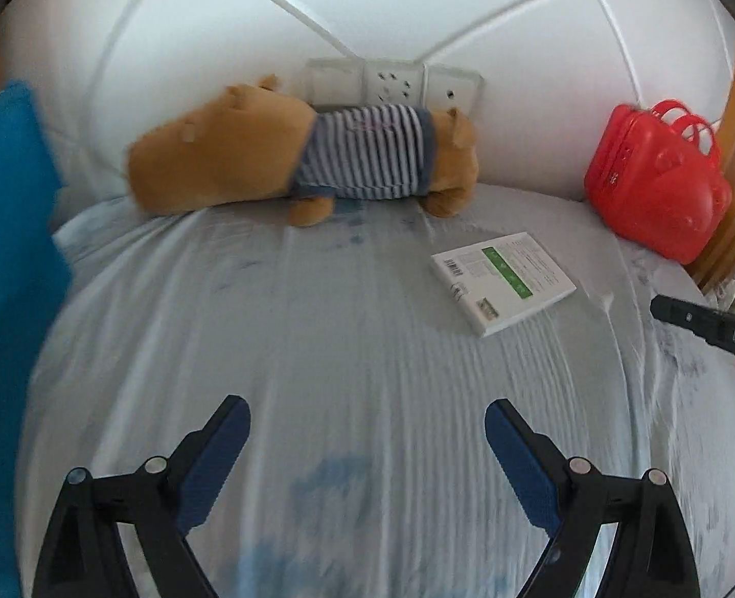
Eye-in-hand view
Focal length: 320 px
(1) What distance is the spot at [264, 449] from the camera at in cm? Just the number.
Solution: 21
(2) What's the spatial distance between the spot at [264, 449] and the spot at [430, 223] in cm? Just the number.
Solution: 31
(3) Tell me the distance from the viewpoint to the spot at [512, 495]. Answer in cm. Just the number.
Solution: 19
(4) Of the spot at [430, 223] and the spot at [220, 373], which lies nearer to the camera?
Solution: spot at [220, 373]
